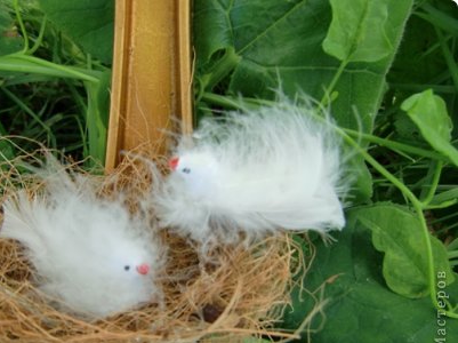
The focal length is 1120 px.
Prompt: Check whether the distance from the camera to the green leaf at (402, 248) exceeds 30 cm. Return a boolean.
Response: true

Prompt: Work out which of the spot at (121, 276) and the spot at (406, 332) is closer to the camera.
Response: The spot at (121, 276) is nearer the lens.

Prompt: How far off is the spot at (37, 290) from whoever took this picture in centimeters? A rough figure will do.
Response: About 35 cm from the camera.

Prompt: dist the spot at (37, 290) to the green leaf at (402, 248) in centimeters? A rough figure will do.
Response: 14 cm

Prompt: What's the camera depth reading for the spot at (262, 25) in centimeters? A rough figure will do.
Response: It's 42 cm away.

